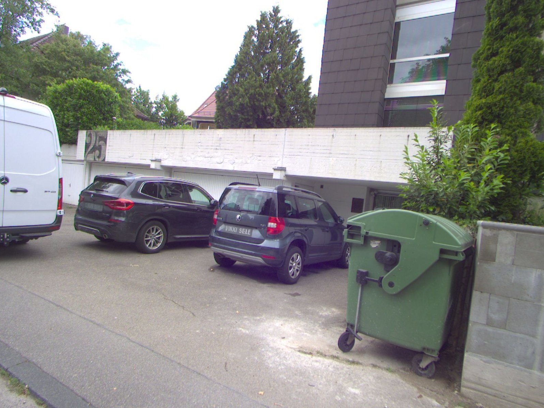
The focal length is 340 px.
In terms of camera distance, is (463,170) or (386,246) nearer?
(386,246)

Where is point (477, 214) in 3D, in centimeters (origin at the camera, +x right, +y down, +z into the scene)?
(248, 12, 408)

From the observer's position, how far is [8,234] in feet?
17.4

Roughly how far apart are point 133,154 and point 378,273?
12521 mm

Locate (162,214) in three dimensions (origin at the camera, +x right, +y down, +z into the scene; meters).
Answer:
(-2.40, 0.23, 7.27)

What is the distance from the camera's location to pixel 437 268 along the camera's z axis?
2.91 meters

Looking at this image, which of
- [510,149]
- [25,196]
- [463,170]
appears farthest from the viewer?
[25,196]

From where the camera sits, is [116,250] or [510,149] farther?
[116,250]

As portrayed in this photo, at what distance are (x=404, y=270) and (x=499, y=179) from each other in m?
2.33

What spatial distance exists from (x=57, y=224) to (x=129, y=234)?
124 cm

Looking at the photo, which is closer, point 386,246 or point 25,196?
point 386,246

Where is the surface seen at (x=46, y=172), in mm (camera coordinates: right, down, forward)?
(-3914, -519, 5802)

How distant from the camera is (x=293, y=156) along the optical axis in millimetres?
9836

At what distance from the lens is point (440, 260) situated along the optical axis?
2.83 m

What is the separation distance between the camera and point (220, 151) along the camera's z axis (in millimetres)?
11213

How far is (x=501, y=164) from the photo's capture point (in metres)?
4.33

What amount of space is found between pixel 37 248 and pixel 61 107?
12.2 m

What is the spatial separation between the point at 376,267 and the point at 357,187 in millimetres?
8238

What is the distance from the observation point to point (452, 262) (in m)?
2.87

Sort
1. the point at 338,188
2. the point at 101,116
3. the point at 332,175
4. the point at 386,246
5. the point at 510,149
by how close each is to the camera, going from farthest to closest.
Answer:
1. the point at 101,116
2. the point at 338,188
3. the point at 332,175
4. the point at 510,149
5. the point at 386,246

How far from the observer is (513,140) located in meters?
4.31

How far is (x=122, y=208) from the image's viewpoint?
6.72 metres

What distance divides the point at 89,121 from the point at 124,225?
11.3m
